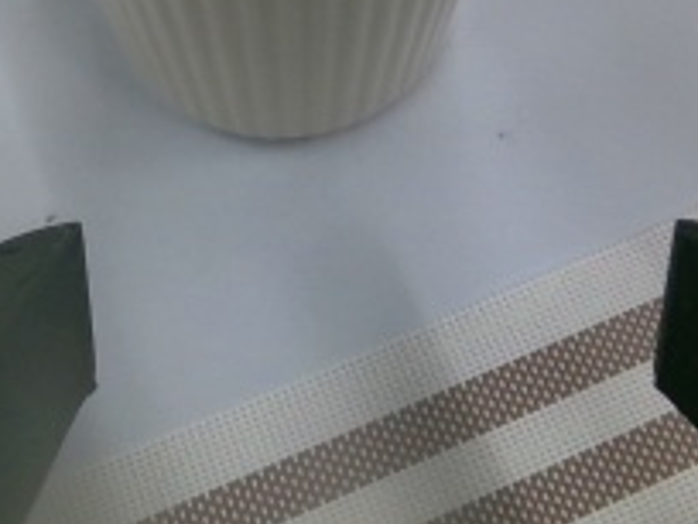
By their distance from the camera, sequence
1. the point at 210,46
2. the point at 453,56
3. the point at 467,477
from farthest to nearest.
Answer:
1. the point at 453,56
2. the point at 467,477
3. the point at 210,46

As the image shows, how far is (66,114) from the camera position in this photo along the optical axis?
0.583ft

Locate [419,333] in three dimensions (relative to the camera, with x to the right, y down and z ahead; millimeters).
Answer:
(15, 16, 168)

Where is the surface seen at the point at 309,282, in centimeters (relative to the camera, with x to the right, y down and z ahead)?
(-0.9, 0.4, 17.0)

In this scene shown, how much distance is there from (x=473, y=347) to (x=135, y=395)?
0.075 meters

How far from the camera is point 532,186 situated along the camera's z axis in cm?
17.9

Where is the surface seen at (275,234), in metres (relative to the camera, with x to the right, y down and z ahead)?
(-0.017, -0.007, 0.172)

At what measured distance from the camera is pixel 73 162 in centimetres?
17.5

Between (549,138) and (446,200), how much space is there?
3.1 cm

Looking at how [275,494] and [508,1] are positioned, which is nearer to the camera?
[275,494]

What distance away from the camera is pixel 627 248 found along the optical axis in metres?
0.176

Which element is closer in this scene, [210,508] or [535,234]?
[210,508]

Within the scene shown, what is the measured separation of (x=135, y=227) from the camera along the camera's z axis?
17.1cm

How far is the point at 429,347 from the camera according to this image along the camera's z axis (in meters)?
0.167

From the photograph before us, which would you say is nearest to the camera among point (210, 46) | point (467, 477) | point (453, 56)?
point (210, 46)

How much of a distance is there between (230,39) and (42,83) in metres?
0.071

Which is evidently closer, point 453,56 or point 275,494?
point 275,494

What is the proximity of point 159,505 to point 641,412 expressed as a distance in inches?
4.11

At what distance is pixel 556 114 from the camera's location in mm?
185

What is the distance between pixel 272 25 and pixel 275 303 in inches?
2.52

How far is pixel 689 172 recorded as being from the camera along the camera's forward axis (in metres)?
0.182

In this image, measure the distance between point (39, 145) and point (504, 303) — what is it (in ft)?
0.381

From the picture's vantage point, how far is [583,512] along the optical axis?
0.525ft
